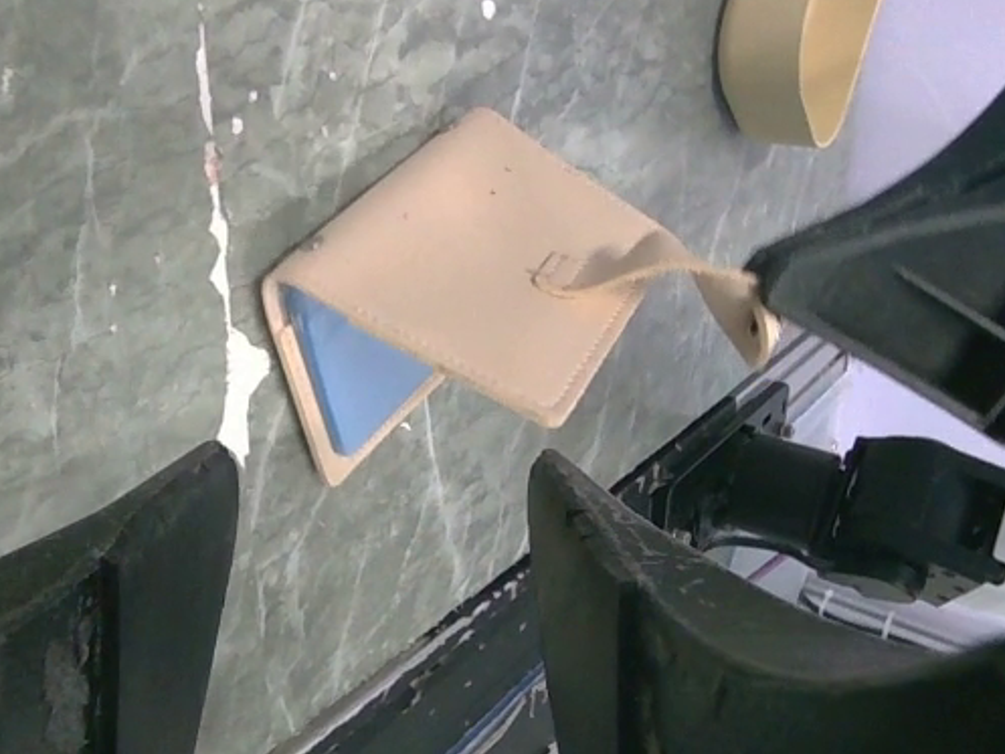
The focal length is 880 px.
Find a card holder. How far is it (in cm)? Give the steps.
Pixel: (478, 269)
Edge pixels: (273, 341), (659, 225)
Apparent size = √((659 − 273)² + (341 − 225)²) = 403 px
True size ≈ 11.9 cm
Distance from the camera = focal length × true size / apparent size = 880 × 11.9 / 403 = 26.0 cm
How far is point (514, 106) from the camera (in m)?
0.31
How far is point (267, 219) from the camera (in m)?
0.23
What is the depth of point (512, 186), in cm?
26.2
